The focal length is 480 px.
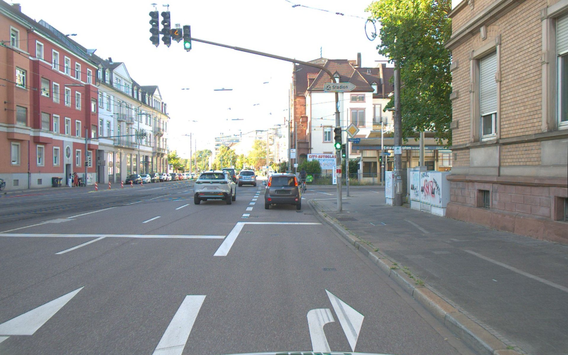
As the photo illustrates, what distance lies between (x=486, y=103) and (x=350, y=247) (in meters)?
5.85

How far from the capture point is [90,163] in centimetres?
5781

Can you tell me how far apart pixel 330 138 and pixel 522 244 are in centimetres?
6415

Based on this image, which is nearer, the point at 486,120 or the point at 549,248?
the point at 549,248

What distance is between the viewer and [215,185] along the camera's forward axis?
71.8 feet

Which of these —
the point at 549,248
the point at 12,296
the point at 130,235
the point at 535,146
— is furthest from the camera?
the point at 130,235

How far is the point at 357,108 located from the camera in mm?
72272

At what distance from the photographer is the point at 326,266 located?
8.18 meters

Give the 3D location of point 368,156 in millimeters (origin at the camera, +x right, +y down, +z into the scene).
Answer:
(10773, -2301, 64627)

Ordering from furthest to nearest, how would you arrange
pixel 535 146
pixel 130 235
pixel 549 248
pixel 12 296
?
pixel 130 235
pixel 535 146
pixel 549 248
pixel 12 296

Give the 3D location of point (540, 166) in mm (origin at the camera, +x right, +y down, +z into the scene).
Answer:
(5242, -155, 9957)

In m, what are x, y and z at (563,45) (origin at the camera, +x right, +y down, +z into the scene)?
(5.46, -2.45, 9.49)

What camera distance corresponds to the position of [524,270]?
703 cm

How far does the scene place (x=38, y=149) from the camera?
48.3 metres

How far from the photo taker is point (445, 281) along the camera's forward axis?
256 inches

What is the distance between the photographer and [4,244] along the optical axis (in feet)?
33.5

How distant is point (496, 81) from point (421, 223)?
4.08 meters

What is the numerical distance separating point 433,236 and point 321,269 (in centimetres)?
393

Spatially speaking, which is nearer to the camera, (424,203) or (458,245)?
(458,245)

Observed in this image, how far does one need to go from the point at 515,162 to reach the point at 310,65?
9355 mm

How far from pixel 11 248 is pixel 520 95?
11.4 metres

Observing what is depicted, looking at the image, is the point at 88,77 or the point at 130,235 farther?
the point at 88,77

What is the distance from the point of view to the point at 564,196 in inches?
366
